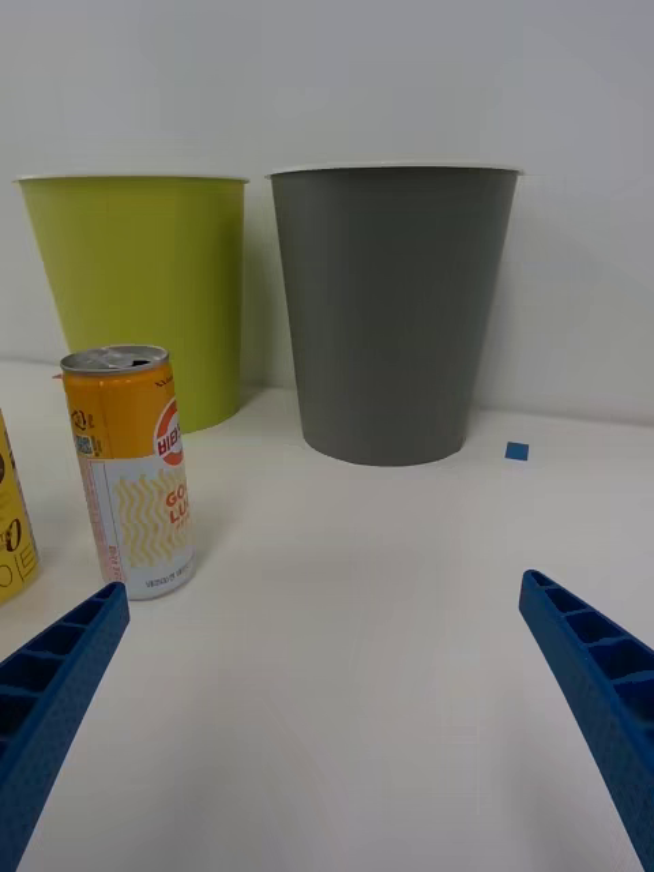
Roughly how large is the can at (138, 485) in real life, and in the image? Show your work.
Physical size ≈ 14.0 cm
Opposite edges: (111, 346), (160, 596)
Size in pixels = √((160 - 111)² + (596 - 346)²) = 255 px
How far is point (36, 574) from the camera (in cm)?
32.2
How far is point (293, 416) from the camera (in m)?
0.569
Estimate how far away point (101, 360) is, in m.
0.262
